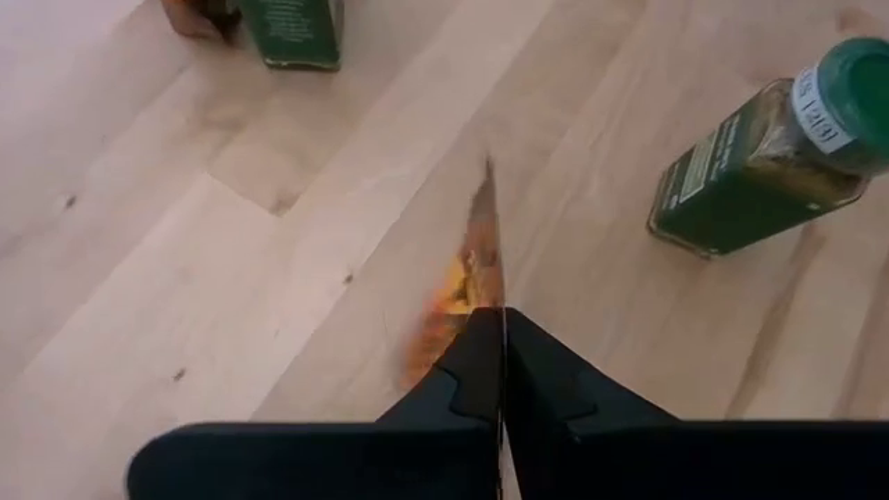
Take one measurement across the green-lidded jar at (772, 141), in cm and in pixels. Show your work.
Actual size ≈ 5.3 cm
Opposite edges: (749, 100), (816, 217)
Size in the image = √((816 − 749)² + (217 − 100)²) = 135 px
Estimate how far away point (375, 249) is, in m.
0.22
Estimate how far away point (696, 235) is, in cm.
22.2
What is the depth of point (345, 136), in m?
0.24
